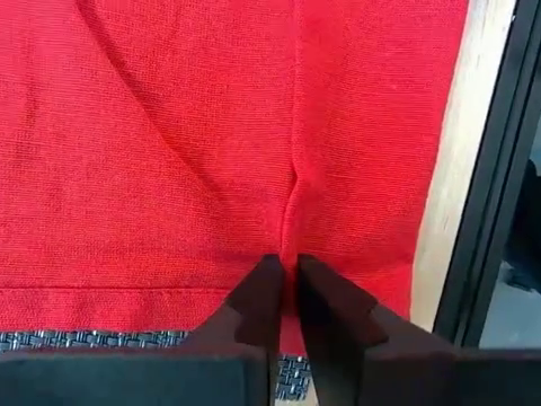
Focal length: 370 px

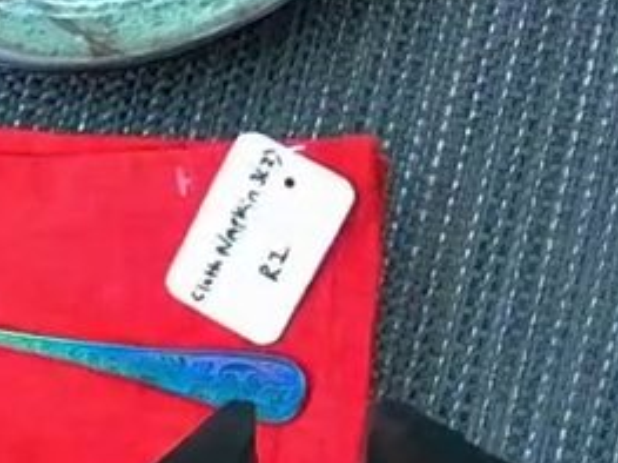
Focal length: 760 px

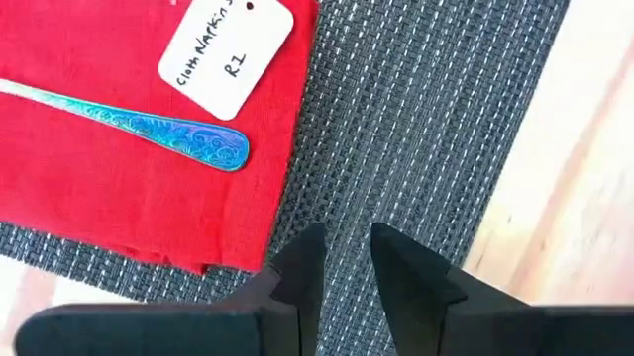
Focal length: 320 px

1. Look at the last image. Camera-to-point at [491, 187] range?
15.2 cm
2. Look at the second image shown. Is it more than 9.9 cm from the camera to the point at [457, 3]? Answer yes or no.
yes
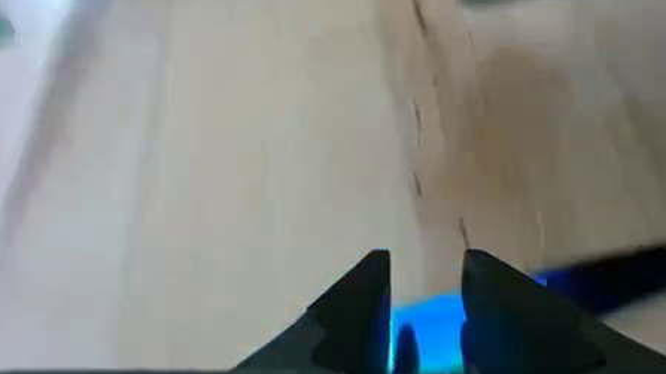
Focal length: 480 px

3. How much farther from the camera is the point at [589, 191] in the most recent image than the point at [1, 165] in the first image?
4.6 cm
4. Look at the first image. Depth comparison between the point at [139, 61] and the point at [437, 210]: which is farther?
the point at [437, 210]
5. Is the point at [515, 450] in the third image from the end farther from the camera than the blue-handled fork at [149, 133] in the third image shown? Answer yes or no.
yes
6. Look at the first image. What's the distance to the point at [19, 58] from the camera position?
9.8 cm
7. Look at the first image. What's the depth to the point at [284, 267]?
10.5 cm
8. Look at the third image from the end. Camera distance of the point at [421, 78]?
23.1 cm
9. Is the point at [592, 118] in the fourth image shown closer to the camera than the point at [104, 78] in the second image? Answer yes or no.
yes
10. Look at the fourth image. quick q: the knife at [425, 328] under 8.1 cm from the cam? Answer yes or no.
no
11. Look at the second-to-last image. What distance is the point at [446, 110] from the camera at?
14.8 cm
